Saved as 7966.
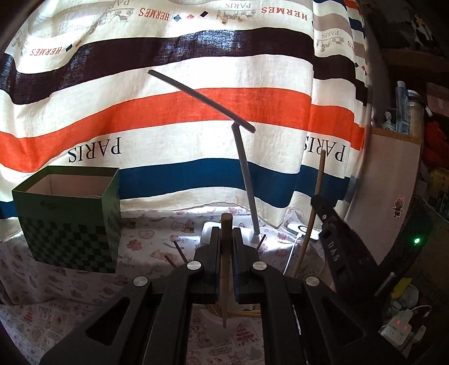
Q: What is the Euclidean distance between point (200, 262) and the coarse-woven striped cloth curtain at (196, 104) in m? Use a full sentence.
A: Taking depth into account, point (200, 262) and the coarse-woven striped cloth curtain at (196, 104) are 0.281 m apart.
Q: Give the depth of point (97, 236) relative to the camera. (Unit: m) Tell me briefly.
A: The distance from the camera to point (97, 236) is 0.174 m.
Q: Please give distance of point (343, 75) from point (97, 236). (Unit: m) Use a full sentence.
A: Measured in 3D, the distance from point (343, 75) to point (97, 236) is 0.498 m.
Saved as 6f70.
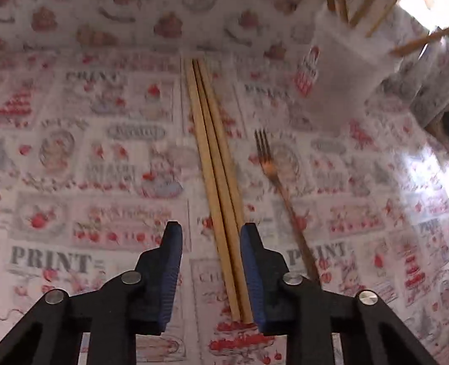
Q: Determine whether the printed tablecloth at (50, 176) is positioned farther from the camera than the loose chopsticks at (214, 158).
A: no
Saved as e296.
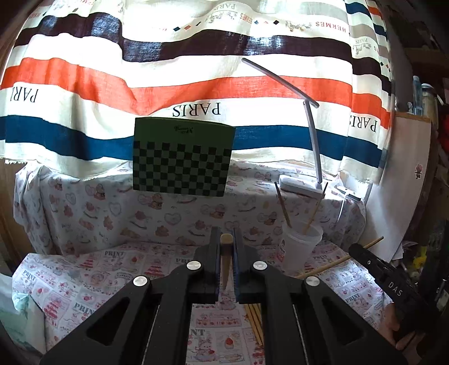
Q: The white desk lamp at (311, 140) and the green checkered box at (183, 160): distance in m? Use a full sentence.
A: A string stretched from the white desk lamp at (311, 140) to the green checkered box at (183, 160) would measure 0.322 m.
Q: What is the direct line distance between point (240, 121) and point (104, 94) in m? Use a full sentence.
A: Taking depth into account, point (240, 121) and point (104, 94) are 0.328 m apart.
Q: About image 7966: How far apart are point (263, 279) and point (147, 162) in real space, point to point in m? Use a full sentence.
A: In the real scene, point (263, 279) and point (147, 162) are separated by 0.305 m, point to point.
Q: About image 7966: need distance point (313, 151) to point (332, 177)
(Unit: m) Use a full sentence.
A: Measured point to point, point (313, 151) and point (332, 177) are 0.075 m apart.
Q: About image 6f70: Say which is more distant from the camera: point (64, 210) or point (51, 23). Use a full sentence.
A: Of point (64, 210) and point (51, 23), the one sitting further away is point (51, 23).
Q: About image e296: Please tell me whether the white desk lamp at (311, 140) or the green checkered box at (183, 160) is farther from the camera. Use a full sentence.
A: As for the white desk lamp at (311, 140) and the green checkered box at (183, 160), the farther away is the white desk lamp.
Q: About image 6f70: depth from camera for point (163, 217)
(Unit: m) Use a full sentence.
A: Relative to the camera, point (163, 217) sits at a depth of 0.152 m.
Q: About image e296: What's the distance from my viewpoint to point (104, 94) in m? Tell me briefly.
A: The depth at point (104, 94) is 0.238 m.
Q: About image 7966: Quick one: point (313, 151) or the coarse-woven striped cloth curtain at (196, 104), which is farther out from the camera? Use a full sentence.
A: When the coarse-woven striped cloth curtain at (196, 104) and point (313, 151) are compared by camera distance, the farther is point (313, 151).
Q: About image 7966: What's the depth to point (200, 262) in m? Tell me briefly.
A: From the lens, point (200, 262) is about 0.080 m away.
